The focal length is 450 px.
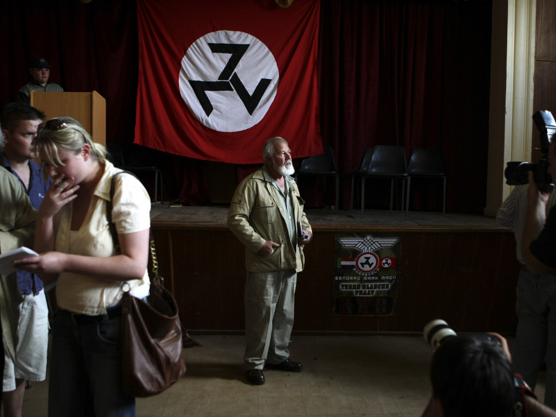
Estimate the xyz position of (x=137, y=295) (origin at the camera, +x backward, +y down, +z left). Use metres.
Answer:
(-1.33, 0.25, 0.41)

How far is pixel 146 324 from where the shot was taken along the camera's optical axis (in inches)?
51.8

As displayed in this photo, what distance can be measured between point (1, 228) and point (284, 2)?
441 centimetres

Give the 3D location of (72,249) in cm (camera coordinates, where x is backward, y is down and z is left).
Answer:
(-128, 12, 58)

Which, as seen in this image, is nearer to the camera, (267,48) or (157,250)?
(157,250)

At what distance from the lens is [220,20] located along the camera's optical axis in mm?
5158

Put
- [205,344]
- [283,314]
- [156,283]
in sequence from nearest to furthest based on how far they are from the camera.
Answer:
[156,283] < [283,314] < [205,344]

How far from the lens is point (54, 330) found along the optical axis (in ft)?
4.44

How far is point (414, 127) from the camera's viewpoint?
557 cm

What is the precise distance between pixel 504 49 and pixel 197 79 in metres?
3.36

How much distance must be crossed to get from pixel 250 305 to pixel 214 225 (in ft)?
3.01

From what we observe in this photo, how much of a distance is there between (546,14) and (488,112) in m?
1.24

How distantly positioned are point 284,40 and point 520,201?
370 cm

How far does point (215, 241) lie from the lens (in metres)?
3.55

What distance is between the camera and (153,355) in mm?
1272

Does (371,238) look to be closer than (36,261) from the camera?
No

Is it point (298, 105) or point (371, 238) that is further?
point (298, 105)

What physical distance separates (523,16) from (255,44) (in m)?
2.85

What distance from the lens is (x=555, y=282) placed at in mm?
2021

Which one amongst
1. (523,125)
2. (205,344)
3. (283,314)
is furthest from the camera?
(523,125)

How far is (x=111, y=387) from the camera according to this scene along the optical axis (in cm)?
127

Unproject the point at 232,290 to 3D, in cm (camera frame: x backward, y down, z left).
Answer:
(-359, 66, 36)

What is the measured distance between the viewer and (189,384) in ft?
9.21
